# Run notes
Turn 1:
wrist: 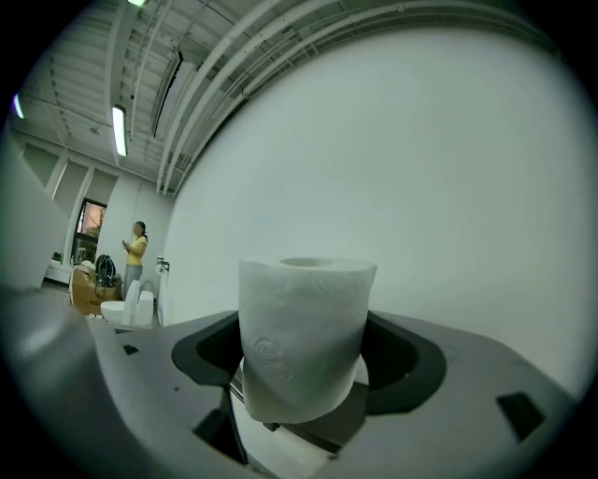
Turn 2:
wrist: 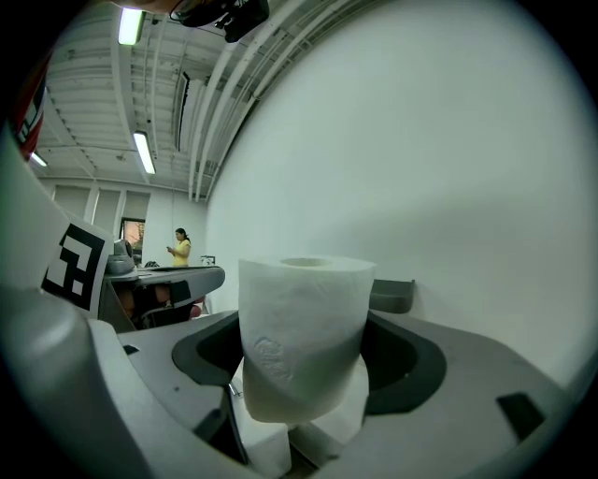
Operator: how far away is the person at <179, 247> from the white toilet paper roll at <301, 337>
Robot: 320.1 cm
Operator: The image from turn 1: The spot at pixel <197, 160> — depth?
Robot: 174.7 cm
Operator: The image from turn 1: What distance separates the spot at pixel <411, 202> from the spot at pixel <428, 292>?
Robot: 12.8 cm
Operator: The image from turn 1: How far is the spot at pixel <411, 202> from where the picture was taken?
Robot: 17.3 cm
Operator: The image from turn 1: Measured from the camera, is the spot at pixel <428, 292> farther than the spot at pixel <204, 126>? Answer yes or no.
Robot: no
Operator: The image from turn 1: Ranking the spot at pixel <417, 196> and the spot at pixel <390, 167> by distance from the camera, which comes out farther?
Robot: the spot at pixel <390, 167>
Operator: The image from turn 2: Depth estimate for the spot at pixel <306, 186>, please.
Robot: 44.2 cm
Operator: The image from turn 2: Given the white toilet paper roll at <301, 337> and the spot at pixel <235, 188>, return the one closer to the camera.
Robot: the white toilet paper roll at <301, 337>
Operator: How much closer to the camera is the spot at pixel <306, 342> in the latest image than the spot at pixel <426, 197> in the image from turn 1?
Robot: 8.3 cm
